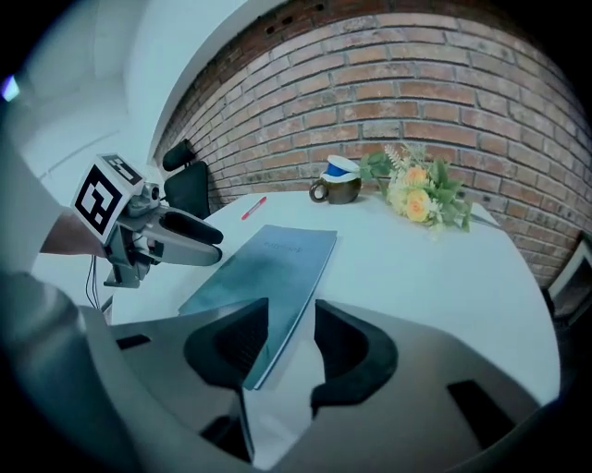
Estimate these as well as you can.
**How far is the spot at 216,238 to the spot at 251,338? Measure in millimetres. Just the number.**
186

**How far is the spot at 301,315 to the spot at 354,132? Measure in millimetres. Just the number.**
492

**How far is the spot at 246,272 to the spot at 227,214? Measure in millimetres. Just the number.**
311

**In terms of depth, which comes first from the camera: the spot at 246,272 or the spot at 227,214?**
spot at 246,272

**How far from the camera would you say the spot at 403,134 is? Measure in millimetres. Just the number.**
286

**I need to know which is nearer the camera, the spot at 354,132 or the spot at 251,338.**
spot at 251,338

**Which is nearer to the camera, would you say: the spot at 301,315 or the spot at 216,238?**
spot at 301,315

